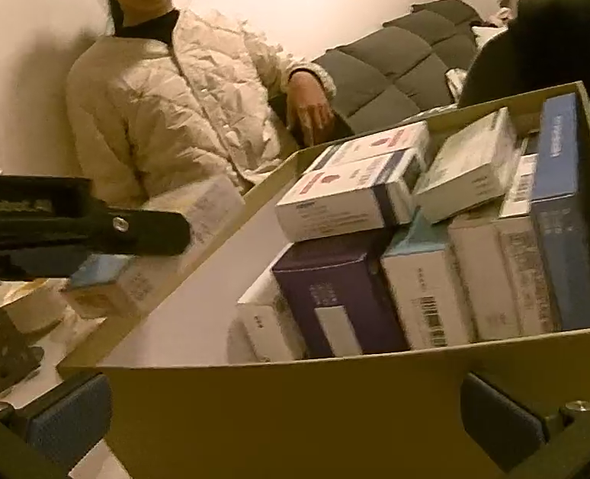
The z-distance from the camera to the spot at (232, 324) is 38.3 cm.
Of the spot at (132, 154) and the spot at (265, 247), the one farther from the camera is the spot at (132, 154).
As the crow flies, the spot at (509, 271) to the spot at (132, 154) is 83.9 cm.
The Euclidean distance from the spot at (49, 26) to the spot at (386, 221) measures 99.3 cm.
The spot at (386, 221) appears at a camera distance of 34.9 cm.
